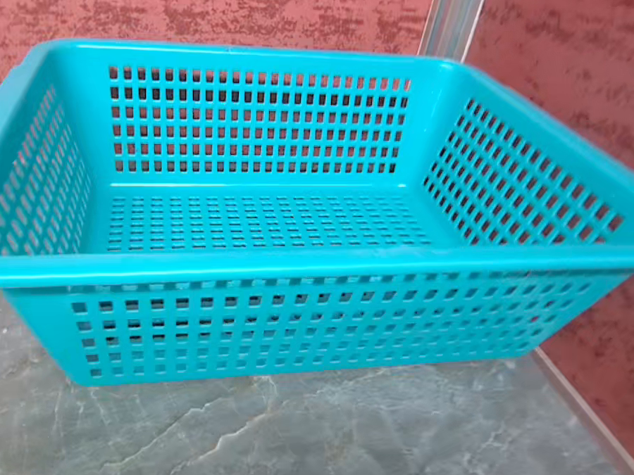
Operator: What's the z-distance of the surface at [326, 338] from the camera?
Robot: Somewhere near 24.3 centimetres.
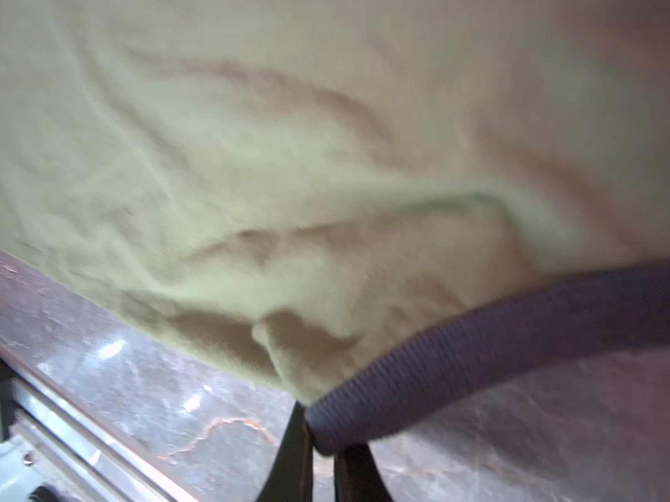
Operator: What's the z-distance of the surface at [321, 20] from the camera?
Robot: Somewhere near 8.7 centimetres.
